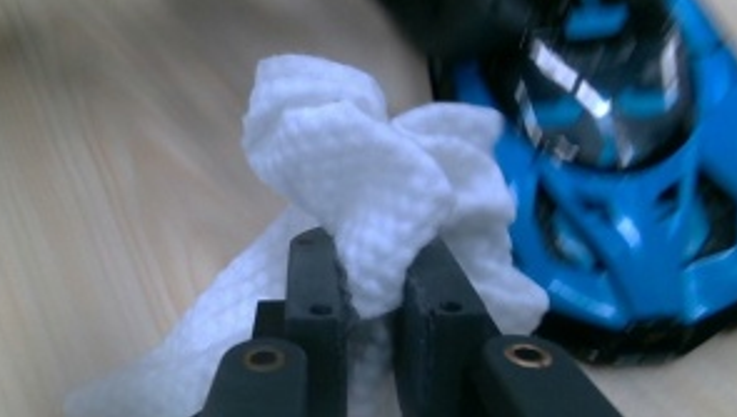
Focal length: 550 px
Depth to the surface at (61, 113), please. Give it in cm. Number only.
17.2
Quick one: depth of the surface at (98, 285) in cm? Number only.
13.6
I'd like the distance from the camera to the surface at (400, 196). Give it in cm. Number only.
7.6
dist the surface at (31, 400) to the surface at (400, 196) in cm? Number only.
10.8
Compare the depth of the surface at (445, 413) and the surface at (578, 340); which is closer to the camera?
surface at (445, 413)
Say how far the surface at (61, 113) is from the surface at (98, 285). Give it in cm. Number only.
7.0
What's the range from the camera to the surface at (31, 400) in cm? Number only.
12.0
